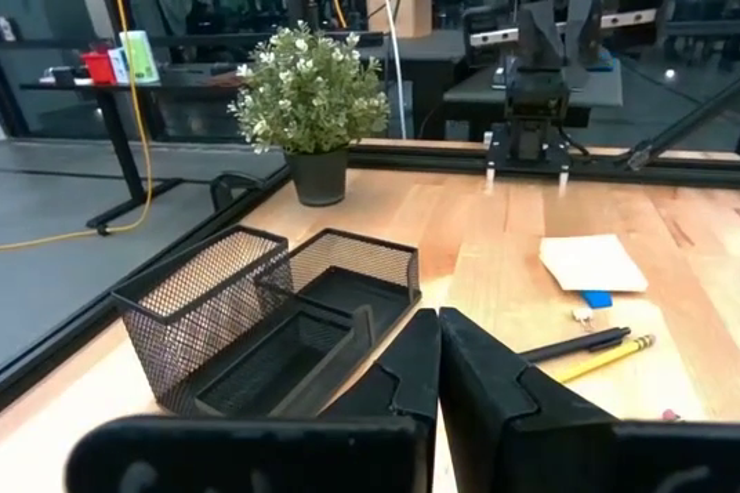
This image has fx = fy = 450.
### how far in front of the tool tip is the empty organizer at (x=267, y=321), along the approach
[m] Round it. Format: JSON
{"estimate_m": 0.21}

